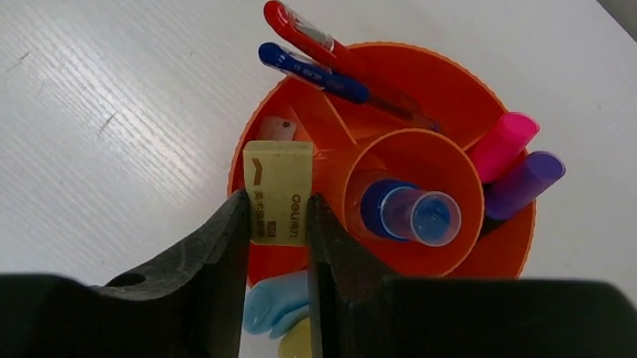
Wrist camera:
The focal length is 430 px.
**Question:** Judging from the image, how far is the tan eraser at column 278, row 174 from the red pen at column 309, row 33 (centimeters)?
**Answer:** 6.0 cm

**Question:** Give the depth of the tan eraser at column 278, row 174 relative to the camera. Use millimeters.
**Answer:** 135 mm

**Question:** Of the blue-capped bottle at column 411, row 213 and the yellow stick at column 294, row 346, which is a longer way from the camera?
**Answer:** the yellow stick

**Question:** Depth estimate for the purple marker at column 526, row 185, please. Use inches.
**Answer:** 7.5 in

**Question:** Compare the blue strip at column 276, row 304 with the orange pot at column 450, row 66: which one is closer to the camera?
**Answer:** the blue strip

